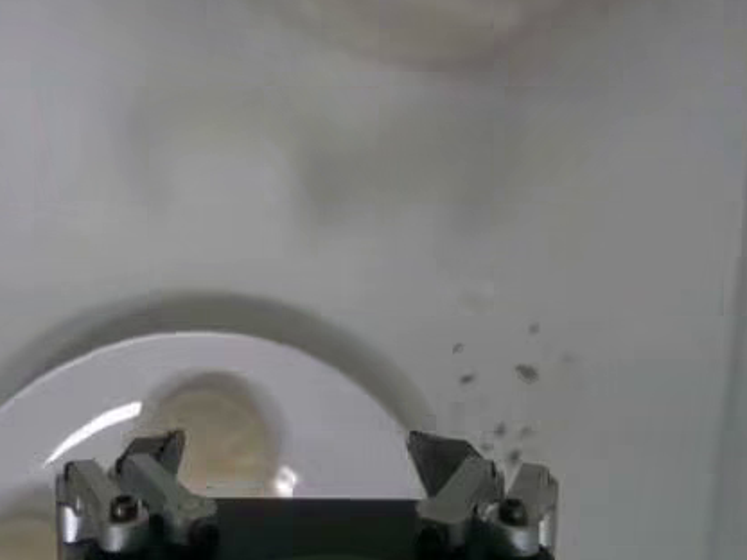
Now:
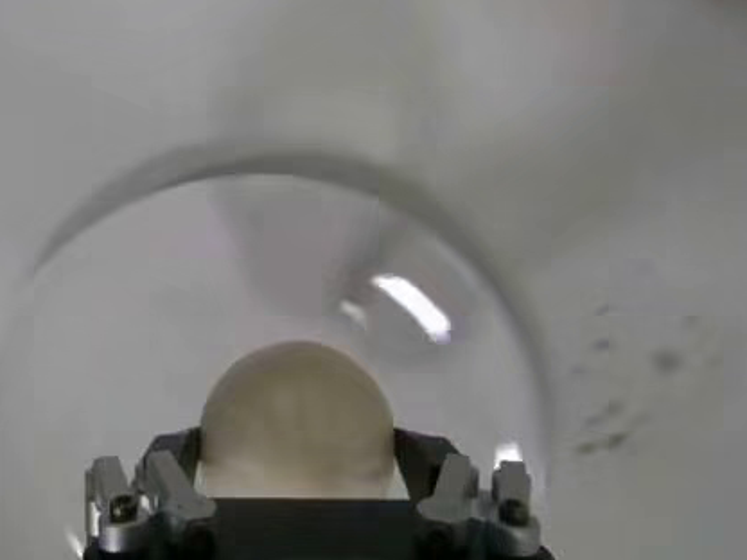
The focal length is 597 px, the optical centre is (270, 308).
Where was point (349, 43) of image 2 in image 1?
[154, 196]
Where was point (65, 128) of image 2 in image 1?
out of view
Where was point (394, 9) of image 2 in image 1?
[182, 156]
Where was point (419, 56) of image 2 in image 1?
[218, 186]
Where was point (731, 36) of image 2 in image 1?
[469, 85]
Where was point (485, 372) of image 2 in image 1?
[377, 438]
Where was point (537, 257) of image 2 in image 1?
[387, 317]
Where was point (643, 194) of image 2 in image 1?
[454, 232]
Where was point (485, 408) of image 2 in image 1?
[391, 469]
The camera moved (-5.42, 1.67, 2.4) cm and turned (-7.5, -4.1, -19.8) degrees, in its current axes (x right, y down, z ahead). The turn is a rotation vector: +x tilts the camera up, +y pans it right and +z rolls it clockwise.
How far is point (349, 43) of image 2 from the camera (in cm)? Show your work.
Same point in image 1: (154, 196)
Lens distortion: small
Corrected for the turn = (154, 196) rotated by (7.5, 4.1, 19.8) degrees = (253, 89)
Disparity in x = 253 - 349 = -96 px
Pixels from centre = 253 - 270 = -17 px
Depth = (focal length * move right - pixels from centre * move ahead) / disparity = (597 * (-5.42) - (-17) * 2.4) / (-96) = (-3235.74 - (-40.8)) / (-96) = -3194.94 / (-96) = 33.3 cm
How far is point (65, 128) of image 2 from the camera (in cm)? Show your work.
Same point in image 1: out of view, so can't triangulate
Depth by eye ≈ 32.8 cm
